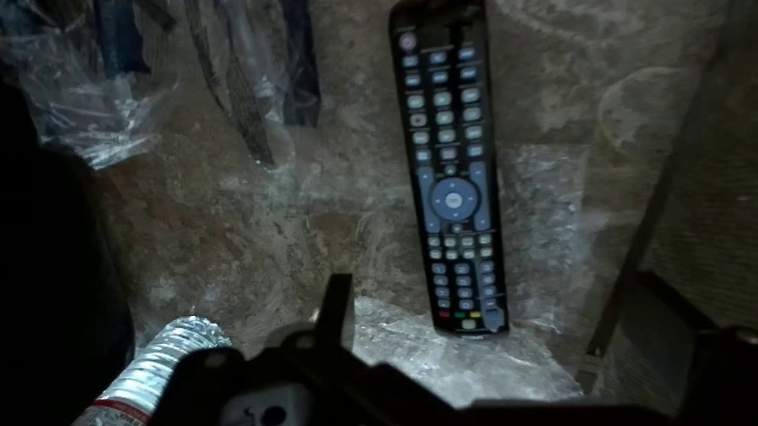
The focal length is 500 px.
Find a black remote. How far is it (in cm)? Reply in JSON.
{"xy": [438, 22], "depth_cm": 22.8}
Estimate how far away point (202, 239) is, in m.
0.375
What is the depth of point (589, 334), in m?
0.326
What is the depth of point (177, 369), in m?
0.105
